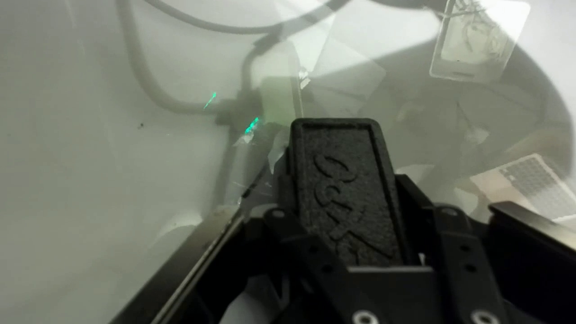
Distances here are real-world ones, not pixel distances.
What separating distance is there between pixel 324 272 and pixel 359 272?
0.047 feet

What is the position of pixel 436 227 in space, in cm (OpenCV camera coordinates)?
(5.1, 2.2, 11.4)

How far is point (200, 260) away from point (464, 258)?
7.5 centimetres

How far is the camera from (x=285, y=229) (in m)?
0.110

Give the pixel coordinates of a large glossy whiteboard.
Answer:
(81, 189)

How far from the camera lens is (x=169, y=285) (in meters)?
0.086

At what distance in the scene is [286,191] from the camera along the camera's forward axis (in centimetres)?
14.4

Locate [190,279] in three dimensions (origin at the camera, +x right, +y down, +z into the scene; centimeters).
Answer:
(-2.6, 3.1, 8.8)

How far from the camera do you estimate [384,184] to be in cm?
15.5

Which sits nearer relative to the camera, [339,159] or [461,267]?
[461,267]

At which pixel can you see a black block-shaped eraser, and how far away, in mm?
(346,171), 159 mm

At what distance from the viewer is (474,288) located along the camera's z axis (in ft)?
0.256

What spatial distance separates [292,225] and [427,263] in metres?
0.055

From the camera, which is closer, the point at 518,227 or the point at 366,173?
the point at 518,227

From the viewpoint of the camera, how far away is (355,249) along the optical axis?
133mm

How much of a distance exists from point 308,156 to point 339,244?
1.86 inches

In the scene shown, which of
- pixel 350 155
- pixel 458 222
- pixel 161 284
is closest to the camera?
pixel 161 284

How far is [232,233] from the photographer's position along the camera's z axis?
109 mm

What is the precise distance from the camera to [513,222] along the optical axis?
115 mm
